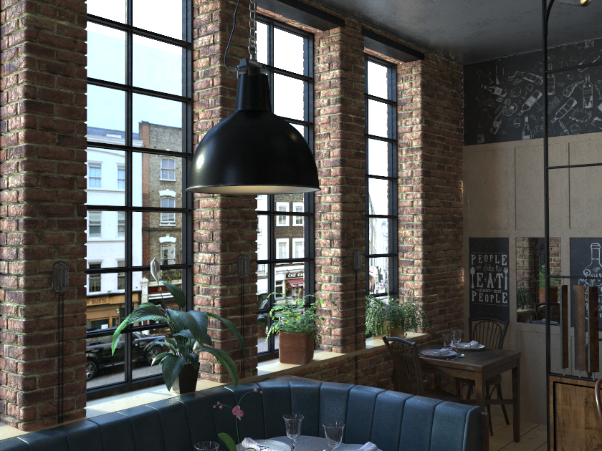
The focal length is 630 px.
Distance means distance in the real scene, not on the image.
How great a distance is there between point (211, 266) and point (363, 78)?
2.05 m

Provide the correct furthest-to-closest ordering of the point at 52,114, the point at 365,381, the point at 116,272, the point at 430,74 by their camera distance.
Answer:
the point at 430,74 > the point at 365,381 > the point at 116,272 > the point at 52,114

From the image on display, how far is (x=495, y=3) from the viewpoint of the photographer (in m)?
4.59

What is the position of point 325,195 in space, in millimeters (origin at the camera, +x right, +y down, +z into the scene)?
(180, -221, 4718)

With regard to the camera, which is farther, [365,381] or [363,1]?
[365,381]

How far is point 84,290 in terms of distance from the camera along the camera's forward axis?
9.72ft

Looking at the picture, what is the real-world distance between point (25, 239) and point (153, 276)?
101 cm

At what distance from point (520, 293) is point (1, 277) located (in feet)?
14.9

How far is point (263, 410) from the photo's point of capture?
11.6 ft

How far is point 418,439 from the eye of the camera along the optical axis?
3.25 meters

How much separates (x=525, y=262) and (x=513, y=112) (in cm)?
137

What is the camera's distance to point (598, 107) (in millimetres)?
5486

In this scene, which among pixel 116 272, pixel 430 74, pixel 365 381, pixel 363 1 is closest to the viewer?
pixel 116 272

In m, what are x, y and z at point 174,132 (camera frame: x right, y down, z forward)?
(-0.77, -0.56, 3.78)

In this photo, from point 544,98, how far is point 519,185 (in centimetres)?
199

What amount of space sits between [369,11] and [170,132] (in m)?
1.88

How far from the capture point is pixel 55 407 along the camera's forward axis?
2839 millimetres

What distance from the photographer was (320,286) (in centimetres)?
475

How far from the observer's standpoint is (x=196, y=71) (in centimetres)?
385

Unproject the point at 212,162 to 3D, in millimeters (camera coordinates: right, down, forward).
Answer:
(-319, -226, 2253)

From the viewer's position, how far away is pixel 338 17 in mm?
4621

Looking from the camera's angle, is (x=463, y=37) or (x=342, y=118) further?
(x=463, y=37)

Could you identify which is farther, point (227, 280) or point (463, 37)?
point (463, 37)
